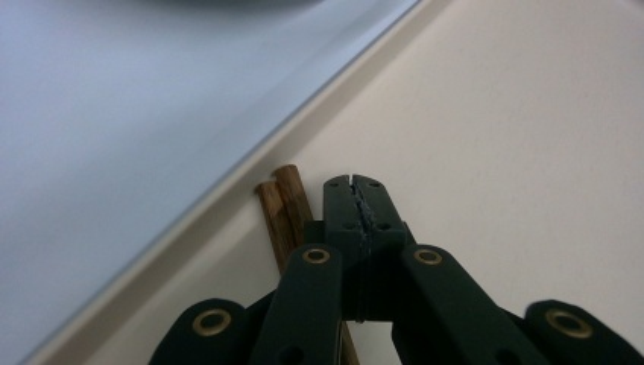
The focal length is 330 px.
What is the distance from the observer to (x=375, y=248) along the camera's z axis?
0.248 feet

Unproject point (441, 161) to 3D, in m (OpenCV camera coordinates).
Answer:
(0.048, -0.008, 0.133)

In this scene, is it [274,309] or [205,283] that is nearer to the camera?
[274,309]

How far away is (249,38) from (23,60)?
3.32 inches

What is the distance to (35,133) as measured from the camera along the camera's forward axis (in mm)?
114

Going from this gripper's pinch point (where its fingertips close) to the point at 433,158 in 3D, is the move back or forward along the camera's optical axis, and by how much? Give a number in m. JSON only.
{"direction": "forward", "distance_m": 0.020}

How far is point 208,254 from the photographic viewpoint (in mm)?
106

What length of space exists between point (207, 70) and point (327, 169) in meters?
0.065

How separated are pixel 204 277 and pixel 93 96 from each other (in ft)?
0.266

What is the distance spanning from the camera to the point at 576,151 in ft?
0.483

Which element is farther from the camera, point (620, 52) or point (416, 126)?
point (620, 52)

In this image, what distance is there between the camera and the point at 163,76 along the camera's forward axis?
0.130 m

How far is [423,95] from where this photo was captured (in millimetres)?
144

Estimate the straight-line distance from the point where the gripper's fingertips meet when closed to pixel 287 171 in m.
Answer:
0.025

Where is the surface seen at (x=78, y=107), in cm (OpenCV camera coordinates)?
(-8.9, -2.8, 12.0)

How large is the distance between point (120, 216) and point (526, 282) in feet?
0.476

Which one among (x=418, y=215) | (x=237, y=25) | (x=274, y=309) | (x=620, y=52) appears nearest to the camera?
(x=274, y=309)

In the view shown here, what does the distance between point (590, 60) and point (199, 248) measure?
209mm

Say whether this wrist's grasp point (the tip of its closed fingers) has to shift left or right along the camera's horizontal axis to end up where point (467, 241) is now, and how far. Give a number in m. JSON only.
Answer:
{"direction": "right", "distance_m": 0.044}

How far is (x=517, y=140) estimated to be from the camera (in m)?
0.144

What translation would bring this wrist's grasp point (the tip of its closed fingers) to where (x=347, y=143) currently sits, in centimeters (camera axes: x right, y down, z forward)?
(0.0, -2.3, 1.5)

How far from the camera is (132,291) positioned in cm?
9.3

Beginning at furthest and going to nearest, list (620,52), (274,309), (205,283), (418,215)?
(620,52), (418,215), (205,283), (274,309)

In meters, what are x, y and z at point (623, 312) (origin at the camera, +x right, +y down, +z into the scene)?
(0.113, 0.048, 0.123)

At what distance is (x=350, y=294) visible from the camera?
0.078 m

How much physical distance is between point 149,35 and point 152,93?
28 millimetres

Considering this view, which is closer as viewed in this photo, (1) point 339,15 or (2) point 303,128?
(2) point 303,128
